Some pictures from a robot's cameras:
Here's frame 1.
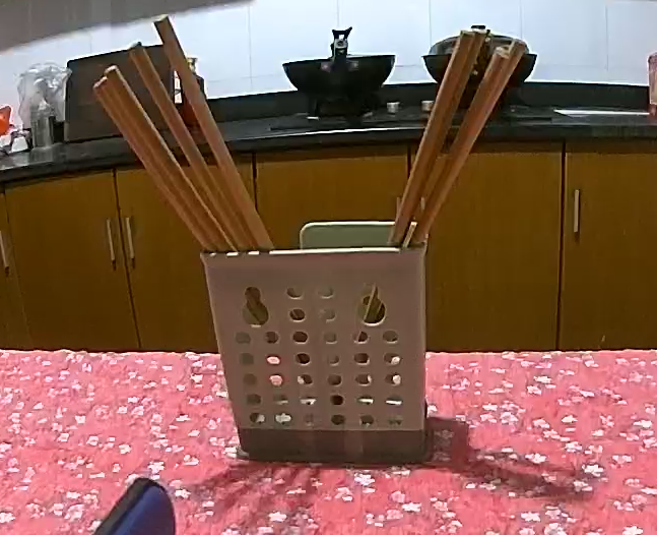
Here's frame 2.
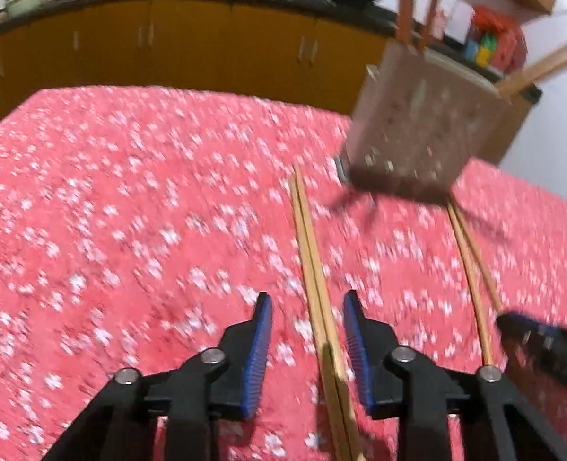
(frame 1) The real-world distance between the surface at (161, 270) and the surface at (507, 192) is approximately 0.9 m.
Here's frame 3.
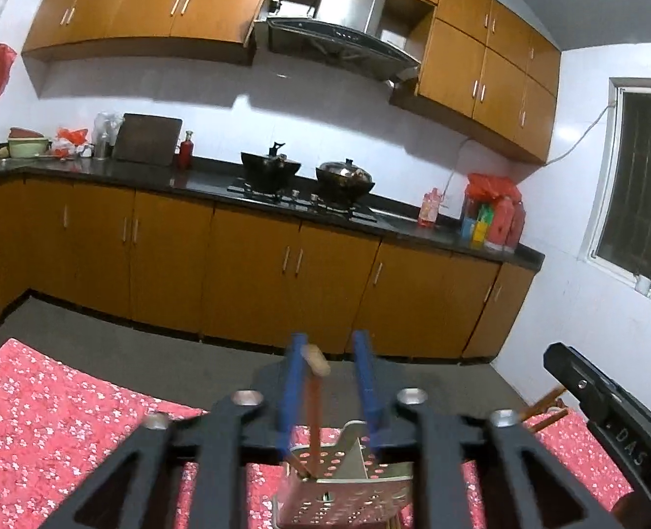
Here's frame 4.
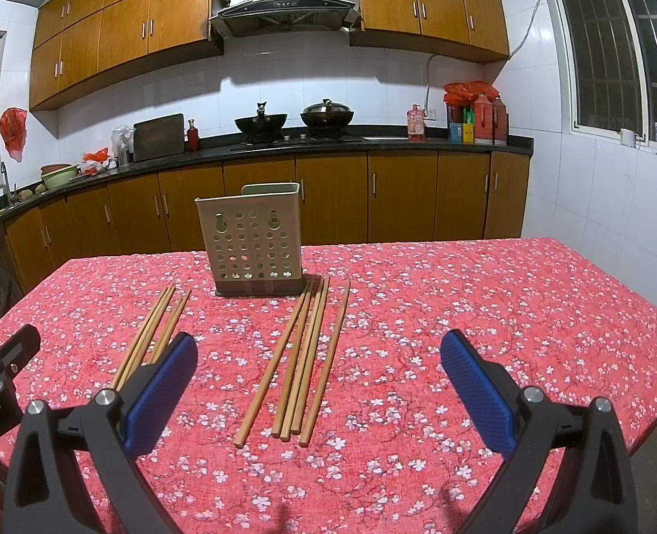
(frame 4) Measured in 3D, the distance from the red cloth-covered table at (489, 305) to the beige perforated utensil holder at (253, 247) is 0.3 m.
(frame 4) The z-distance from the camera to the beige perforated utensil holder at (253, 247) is 0.4 m.
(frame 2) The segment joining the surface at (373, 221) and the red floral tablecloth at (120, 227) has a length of 0.2 m.
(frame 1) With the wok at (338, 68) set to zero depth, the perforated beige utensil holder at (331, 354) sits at -1.2 m.
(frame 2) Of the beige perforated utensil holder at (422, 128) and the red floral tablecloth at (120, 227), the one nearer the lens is the red floral tablecloth.
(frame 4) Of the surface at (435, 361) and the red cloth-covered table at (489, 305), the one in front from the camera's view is the surface at (435, 361).
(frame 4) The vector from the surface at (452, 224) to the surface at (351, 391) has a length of 1.7 m.
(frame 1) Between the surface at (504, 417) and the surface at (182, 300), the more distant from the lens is the surface at (182, 300).
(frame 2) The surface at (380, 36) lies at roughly 1.1 m from the camera.
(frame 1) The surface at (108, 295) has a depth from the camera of 1.7 m.
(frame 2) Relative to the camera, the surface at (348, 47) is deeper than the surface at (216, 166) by 0.9 m.
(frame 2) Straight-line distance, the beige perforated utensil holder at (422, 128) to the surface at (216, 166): 0.2 m.
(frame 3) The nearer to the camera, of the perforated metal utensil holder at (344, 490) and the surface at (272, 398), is the surface at (272, 398).
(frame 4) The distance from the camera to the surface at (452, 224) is 1.7 m.
